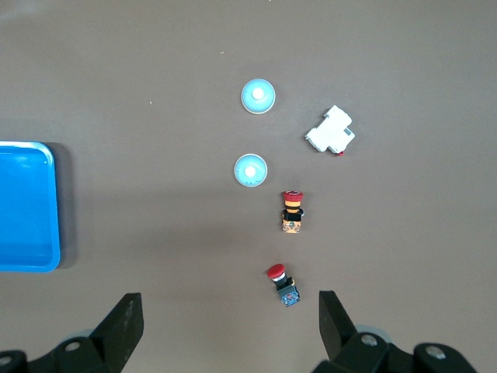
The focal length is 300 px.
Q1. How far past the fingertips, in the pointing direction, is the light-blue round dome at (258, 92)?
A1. Approximately 15.7 in.

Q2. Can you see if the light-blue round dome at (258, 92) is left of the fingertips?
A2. No.

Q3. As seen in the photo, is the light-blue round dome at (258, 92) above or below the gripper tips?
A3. Above.

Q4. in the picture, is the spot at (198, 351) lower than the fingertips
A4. Yes.

